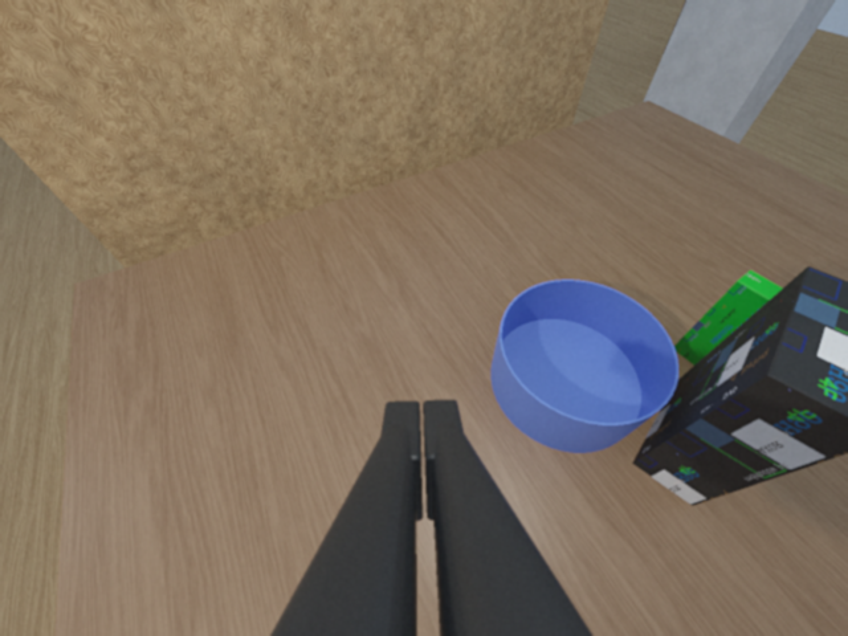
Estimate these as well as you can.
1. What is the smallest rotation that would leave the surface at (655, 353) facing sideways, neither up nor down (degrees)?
0 deg
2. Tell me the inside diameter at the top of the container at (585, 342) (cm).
12.5 cm
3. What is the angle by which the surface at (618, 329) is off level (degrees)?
89 deg
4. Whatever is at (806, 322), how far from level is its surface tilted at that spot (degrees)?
0 deg
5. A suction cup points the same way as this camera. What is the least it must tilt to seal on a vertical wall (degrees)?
53 deg
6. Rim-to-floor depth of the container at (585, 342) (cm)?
5.4 cm
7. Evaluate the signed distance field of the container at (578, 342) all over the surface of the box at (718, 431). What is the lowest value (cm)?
1.1 cm
